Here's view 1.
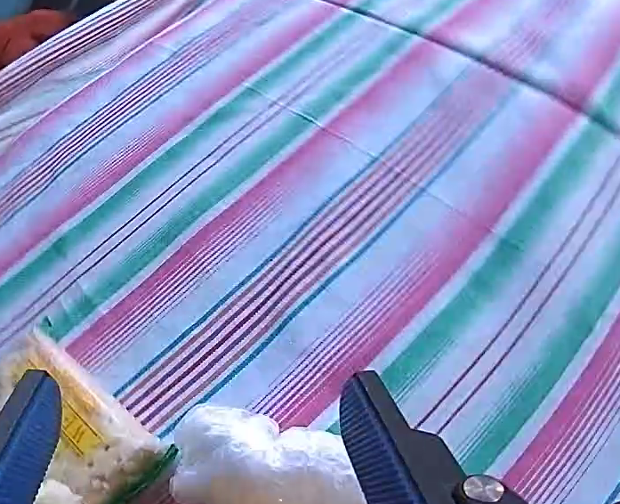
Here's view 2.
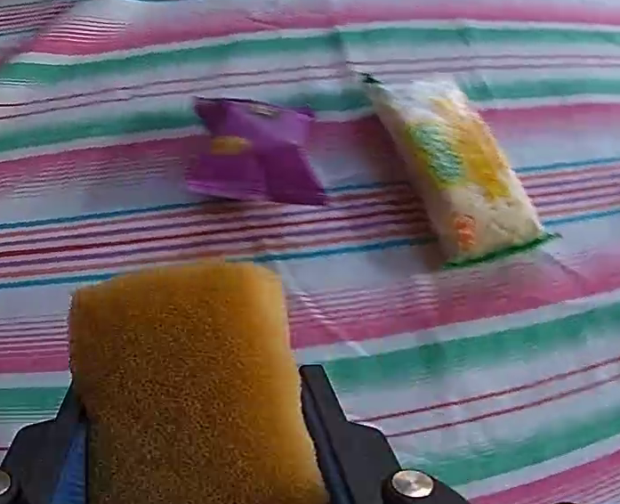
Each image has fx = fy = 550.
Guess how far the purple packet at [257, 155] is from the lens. 21.4 centimeters
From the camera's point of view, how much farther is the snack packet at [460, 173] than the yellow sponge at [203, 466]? 14.3 centimeters
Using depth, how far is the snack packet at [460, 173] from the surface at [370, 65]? 9.1 centimeters
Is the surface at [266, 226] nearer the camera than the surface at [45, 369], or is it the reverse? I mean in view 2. the surface at [45, 369]
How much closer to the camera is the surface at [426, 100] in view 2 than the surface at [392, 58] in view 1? 6.7 centimeters
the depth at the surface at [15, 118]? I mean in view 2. 24.9 centimeters
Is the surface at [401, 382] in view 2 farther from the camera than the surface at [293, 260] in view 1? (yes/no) no
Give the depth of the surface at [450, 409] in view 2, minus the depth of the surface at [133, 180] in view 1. -9.7 centimeters
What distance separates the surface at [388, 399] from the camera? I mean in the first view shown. 10.7 centimeters
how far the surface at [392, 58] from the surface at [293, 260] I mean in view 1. 15.0 centimeters
